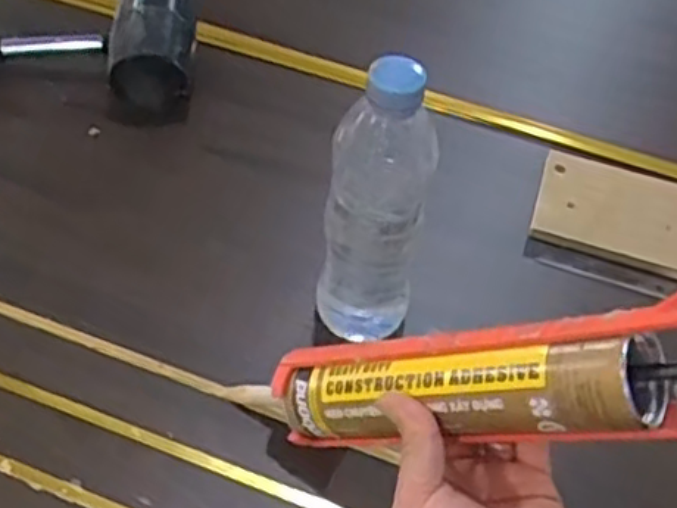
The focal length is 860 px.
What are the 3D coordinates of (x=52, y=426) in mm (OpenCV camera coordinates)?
(-182, 109, 546)

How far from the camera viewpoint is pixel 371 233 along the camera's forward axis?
51.6 centimetres

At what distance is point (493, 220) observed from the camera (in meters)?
0.685

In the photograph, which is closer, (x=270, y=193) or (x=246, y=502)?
(x=246, y=502)

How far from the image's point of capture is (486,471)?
1.540ft

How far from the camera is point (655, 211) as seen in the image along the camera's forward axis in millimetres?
711

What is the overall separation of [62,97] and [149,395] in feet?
1.024

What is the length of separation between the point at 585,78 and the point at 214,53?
34.5 centimetres

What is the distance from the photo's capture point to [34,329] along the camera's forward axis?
1.938ft

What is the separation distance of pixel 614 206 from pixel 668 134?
13.3 centimetres

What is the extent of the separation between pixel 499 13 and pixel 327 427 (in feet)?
1.701

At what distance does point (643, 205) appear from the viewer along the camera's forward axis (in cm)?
71.7

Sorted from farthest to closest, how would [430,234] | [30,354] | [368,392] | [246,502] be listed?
[430,234], [30,354], [246,502], [368,392]

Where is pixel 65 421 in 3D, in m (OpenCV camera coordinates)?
(-0.174, 0.107, 0.549)

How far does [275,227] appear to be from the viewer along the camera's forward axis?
0.661 meters

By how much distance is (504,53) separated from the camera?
82.9 cm

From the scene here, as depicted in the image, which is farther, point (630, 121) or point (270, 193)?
point (630, 121)

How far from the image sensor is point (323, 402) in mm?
498

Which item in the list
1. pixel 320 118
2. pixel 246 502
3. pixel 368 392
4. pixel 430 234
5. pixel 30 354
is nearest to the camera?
pixel 368 392

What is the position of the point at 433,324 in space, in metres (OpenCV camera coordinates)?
(0.070, 0.052, 0.635)

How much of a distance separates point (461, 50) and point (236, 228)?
1.078 ft

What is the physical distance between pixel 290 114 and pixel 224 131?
0.064 meters

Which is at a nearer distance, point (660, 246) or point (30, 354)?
point (30, 354)
